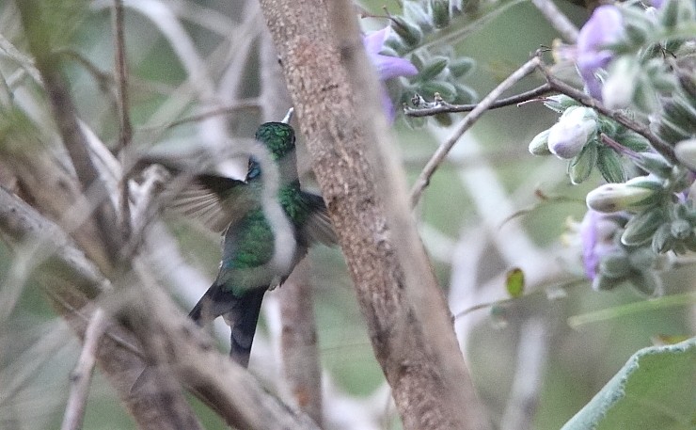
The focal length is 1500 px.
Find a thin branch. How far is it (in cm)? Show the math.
Position in the image: (467, 125)
Edges: (411, 204), (535, 55)
Size in pixels = √((535 - 411)² + (204 - 55)²) = 194 px
Real size ≈ 5.5 cm
Distance from the camera = focal length · real size / size in pixels = 1500 · 5.5 / 194 = 42.5 cm
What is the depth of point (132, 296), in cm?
39.0
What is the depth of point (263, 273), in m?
0.550
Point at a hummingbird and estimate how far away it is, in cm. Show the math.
Position in the image: (255, 233)
Edges: (230, 356), (281, 122)
Size in pixels = √((281 - 230)² + (356 - 122)²) = 239 px
Real size ≈ 8.8 cm
Distance from the camera = focal length · real size / size in pixels = 1500 · 8.8 / 239 = 55.2 cm
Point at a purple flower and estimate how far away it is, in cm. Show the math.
Position in the image: (387, 66)
Edges: (377, 31), (393, 120)
Size in pixels = √((393 - 377)² + (120 - 31)²) = 90 px
Real size ≈ 2.8 cm
Distance from the camera = focal length · real size / size in pixels = 1500 · 2.8 / 90 = 46.7 cm
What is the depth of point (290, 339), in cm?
60.8
